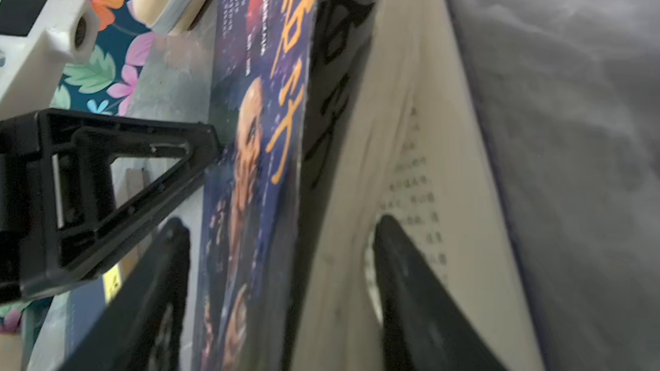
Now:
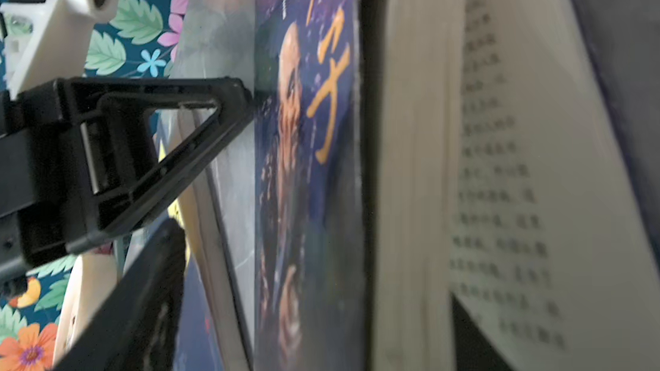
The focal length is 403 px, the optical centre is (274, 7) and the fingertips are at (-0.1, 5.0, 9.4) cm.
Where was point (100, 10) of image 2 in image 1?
[78, 51]
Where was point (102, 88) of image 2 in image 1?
[77, 122]
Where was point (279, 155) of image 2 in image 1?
[234, 198]
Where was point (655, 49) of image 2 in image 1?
[595, 149]
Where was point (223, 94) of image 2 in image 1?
[196, 139]
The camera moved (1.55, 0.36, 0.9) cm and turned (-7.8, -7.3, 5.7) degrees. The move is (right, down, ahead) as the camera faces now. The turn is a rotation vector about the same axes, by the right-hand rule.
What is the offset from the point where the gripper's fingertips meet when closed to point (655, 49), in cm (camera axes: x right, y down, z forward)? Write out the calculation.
Same point in image 1: (595, 149)
Lens distortion: small
With the camera's turn undone = (595, 149) rotated by (7.8, 7.3, -5.7) degrees = (687, 66)
Disparity in x = 687 − 655 = 32 px
Pixels from centre = 687 − 274 = 413 px
Depth = (focal length × move right − pixels from centre × move ahead) / disparity = (403 × 1.55 − 413 × 0.9) / 32 = (624.65 − 371.7) / 32 = 252.95 / 32 = 7.9 cm
Right of the camera = (x − centre x) × depth / focal length = (655 − 274) × 7.9 / 403 = 7.5 cm
Down from the camera = (y − centre y) × depth / focal length = (49 − 7) × 7.9 / 403 = 0.8 cm
From the fingertips = (right, down, depth) − fingertips = (7.5, 0.8, 7.9) − (-0.1, 5.0, 9.4) = (7.6, -4.2, -1.5) cm
Is that point where the fingertips would close? no
